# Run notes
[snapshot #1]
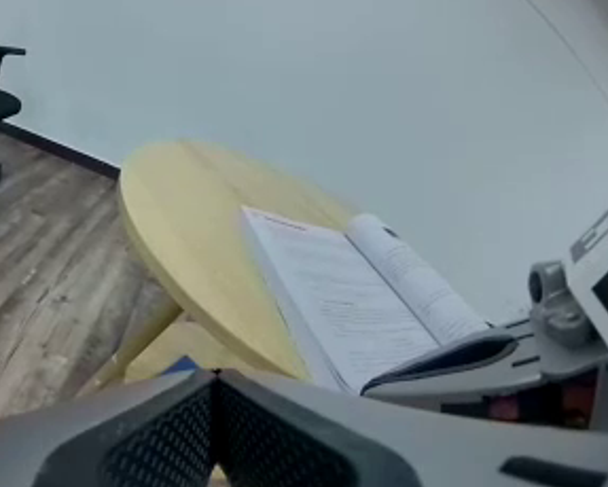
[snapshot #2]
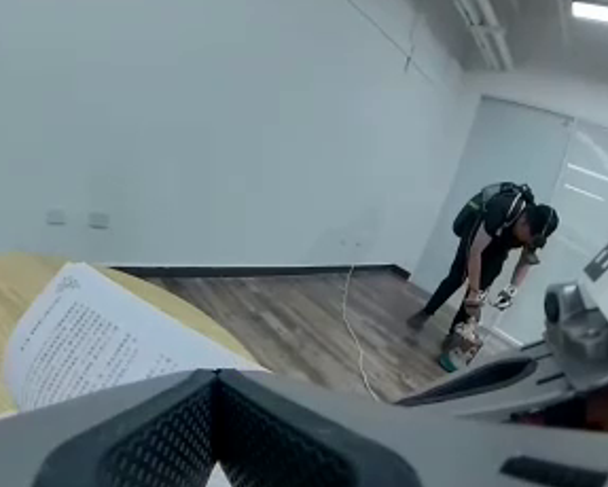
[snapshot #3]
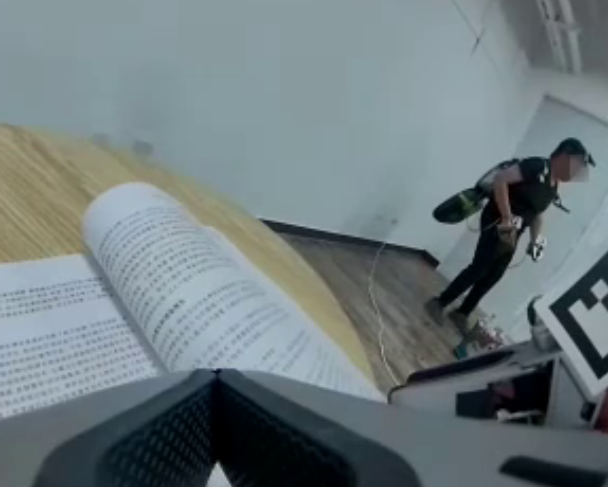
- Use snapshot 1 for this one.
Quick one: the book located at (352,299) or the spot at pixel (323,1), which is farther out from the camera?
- the spot at pixel (323,1)
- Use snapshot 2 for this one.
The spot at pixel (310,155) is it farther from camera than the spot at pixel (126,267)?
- yes
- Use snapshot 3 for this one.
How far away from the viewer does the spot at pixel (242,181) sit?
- about 194.3cm
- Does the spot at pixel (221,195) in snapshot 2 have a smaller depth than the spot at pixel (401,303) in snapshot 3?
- yes
